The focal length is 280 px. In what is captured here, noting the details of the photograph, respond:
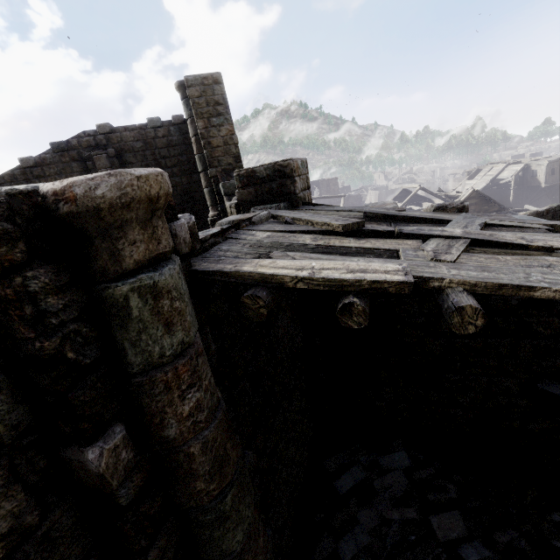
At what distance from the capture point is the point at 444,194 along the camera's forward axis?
118 feet

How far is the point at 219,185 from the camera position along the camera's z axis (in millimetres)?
10805

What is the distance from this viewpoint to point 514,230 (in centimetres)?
379

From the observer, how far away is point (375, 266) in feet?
7.25

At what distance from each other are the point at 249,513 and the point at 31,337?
2311 mm

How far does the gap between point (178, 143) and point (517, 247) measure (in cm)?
1533

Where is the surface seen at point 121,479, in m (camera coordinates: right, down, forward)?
(-0.94, 1.19, 1.66)

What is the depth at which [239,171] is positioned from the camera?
5.82 meters

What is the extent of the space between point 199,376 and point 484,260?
107 inches

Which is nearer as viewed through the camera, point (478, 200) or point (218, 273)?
point (218, 273)

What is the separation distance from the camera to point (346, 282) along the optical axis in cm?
205

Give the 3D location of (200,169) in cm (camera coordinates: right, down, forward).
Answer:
(-308, -430, 1088)

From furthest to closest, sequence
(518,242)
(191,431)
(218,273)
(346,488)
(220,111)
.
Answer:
(220,111) > (346,488) > (518,242) > (218,273) > (191,431)

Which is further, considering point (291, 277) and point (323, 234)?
point (323, 234)

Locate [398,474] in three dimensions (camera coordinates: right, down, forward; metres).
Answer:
(2.56, 4.21, 6.05)

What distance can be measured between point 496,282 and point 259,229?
8.70ft

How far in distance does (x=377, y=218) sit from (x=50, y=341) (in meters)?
4.26

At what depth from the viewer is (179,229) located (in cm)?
229

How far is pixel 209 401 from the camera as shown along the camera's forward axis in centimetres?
209

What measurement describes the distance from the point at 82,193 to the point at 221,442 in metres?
1.95

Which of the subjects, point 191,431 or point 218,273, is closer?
point 191,431

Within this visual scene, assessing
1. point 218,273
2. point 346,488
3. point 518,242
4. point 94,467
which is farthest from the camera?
point 346,488

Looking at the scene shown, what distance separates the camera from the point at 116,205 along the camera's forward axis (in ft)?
4.83
